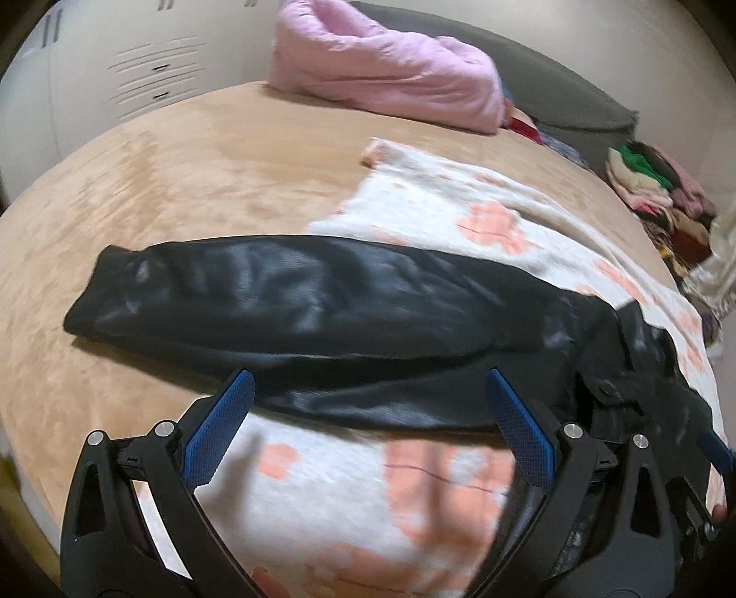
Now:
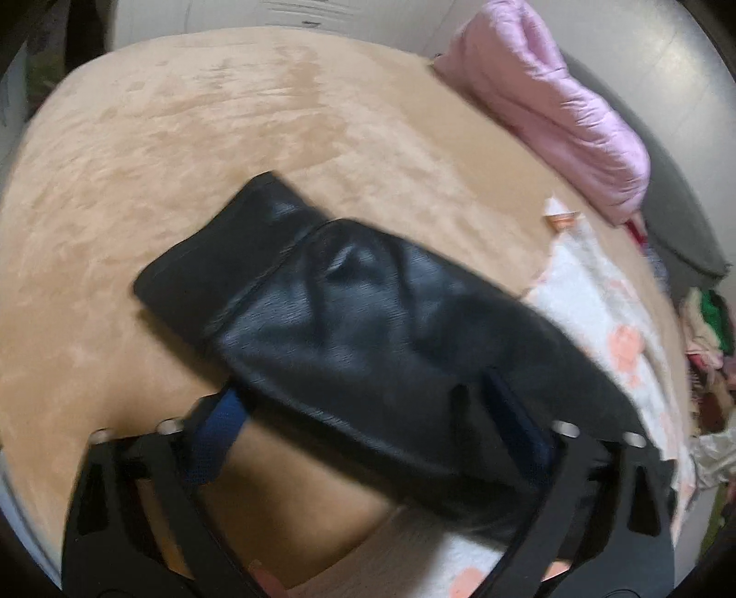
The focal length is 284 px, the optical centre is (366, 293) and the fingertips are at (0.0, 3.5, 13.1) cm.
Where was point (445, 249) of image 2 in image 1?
[232, 233]
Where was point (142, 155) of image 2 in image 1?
[55, 271]
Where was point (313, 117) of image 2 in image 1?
[145, 195]
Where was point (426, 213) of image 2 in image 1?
[220, 217]
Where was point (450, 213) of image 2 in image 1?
[243, 206]
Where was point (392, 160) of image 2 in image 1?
[199, 194]
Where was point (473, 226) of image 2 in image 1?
[264, 205]
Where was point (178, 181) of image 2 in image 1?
[78, 275]
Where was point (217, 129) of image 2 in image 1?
[91, 235]
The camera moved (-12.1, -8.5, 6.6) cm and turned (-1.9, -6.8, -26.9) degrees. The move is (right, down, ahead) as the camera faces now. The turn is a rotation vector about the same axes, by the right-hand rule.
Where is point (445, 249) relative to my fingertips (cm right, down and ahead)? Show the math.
In image 1: (232, 233)
Lens distortion: too large to triangulate
Depth by eye ≈ 20.7 cm
Right of the camera ≈ 6.0 cm
Down from the camera ≈ -3.3 cm
Offset = (right, down, depth) − fingertips = (6.0, -3.3, 20.7) − (0.0, 3.5, 13.1) = (6.0, -6.8, 7.6) cm
Is that point where the fingertips would close? no
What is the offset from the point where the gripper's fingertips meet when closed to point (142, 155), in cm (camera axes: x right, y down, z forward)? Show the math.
In image 1: (55, 271)
Lens distortion: too large to triangulate
Depth by eye ≈ 14.6 cm
Right of the camera ≈ -17.1 cm
Down from the camera ≈ -10.6 cm
Offset = (right, down, depth) − fingertips = (-17.1, -10.6, 14.6) − (0.0, 3.5, 13.1) = (-17.1, -14.1, 1.5) cm
Is that point where the fingertips would close? no
